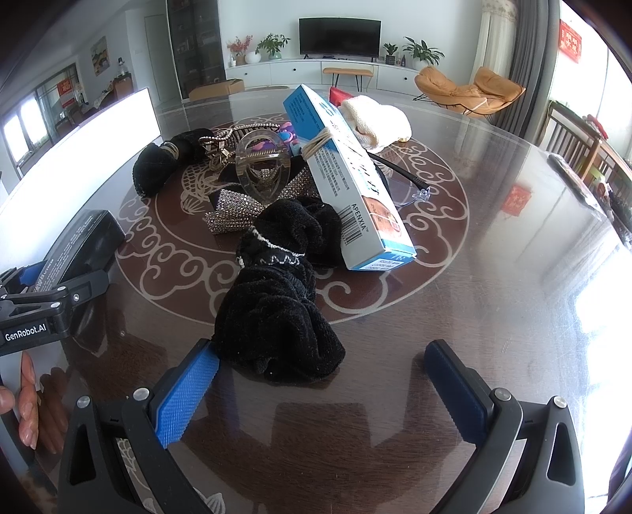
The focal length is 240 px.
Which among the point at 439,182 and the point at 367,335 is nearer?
the point at 367,335

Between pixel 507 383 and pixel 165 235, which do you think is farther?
pixel 165 235

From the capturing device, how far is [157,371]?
10.4 cm

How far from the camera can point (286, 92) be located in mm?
415

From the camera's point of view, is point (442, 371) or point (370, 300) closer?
point (442, 371)

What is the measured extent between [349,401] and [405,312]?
0.057 m

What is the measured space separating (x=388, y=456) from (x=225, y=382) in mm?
86

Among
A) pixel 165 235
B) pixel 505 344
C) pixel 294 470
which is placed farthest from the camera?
pixel 165 235

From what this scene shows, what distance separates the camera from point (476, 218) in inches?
6.99

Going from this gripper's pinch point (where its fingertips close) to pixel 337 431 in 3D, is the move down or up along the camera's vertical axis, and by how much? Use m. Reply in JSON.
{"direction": "down", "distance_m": 0.036}

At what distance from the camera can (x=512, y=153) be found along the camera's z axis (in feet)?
0.957

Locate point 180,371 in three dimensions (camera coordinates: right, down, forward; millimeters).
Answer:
(-54, 39, 78)

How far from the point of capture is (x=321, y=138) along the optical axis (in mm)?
128

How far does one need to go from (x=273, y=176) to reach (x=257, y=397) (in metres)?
0.134

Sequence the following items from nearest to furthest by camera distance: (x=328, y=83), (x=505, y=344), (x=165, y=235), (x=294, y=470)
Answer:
(x=294, y=470) → (x=505, y=344) → (x=165, y=235) → (x=328, y=83)

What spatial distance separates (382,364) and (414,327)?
2.8 centimetres

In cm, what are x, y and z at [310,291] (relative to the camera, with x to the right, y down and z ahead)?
(-0.4, 1.0, 11.4)

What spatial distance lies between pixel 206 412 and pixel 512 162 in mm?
469

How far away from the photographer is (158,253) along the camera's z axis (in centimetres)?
15.3

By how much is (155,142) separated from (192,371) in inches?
16.09

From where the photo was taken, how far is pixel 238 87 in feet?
6.800

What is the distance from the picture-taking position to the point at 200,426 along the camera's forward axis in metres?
0.090

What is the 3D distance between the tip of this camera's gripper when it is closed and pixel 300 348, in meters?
0.039

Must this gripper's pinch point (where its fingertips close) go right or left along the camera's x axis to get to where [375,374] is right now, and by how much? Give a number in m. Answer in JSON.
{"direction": "right", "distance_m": 0.026}

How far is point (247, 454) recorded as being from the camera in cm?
8.4

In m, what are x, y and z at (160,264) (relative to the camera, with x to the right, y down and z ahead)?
(-0.113, -0.005, 0.147)

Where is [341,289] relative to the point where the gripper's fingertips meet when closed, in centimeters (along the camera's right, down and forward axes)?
(1.1, -2.6, 0.8)
